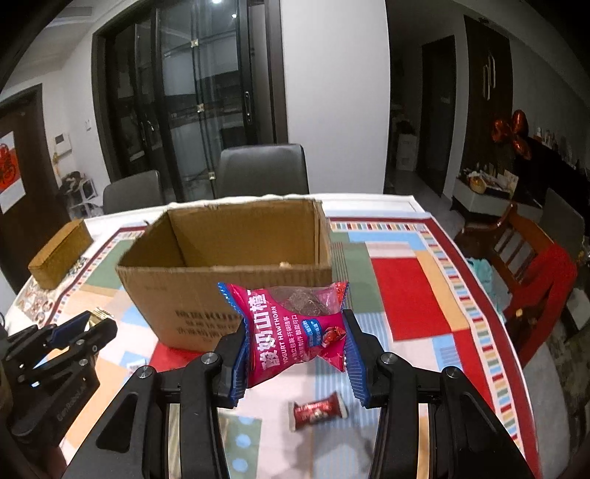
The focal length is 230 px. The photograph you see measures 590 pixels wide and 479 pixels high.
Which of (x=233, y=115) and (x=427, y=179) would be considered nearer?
(x=233, y=115)

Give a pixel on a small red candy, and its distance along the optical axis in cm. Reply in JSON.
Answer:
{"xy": [318, 410], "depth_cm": 20.1}

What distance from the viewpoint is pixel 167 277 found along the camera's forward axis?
0.188 metres

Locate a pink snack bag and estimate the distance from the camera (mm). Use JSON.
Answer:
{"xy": [295, 332], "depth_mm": 95}

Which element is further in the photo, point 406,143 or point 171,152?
point 406,143

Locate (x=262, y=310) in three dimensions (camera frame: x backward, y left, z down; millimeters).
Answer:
(-100, 16, 26)

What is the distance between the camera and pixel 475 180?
158.1cm

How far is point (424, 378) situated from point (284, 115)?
1.365m

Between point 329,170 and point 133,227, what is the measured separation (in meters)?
1.113

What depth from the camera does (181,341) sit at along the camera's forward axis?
25.8 cm

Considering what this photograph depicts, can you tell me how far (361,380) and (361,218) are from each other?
1.698 feet

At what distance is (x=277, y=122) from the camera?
1.161 meters

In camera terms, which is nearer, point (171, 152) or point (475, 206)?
point (171, 152)

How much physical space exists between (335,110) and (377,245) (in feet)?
3.335

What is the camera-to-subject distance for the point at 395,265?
40.6 cm

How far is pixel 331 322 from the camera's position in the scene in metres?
0.100

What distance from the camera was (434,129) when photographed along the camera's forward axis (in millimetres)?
2305

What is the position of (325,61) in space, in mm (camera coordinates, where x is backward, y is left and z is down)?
(-907, -145, -1052)

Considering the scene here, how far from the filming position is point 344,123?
1138mm
